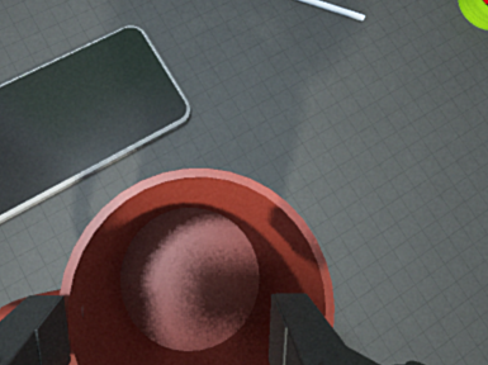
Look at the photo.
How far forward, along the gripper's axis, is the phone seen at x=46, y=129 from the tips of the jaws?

approx. 4.6 inches

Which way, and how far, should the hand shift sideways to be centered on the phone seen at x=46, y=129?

left by 3.4 inches

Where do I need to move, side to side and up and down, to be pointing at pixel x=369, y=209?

right by 4.8 inches, up by 0.1 inches

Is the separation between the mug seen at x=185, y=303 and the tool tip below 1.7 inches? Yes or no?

no

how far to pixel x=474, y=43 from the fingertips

approx. 11.9 inches

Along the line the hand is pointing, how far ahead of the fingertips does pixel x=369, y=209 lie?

approx. 4.7 inches

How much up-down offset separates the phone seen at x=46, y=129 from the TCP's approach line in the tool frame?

up by 2.1 inches

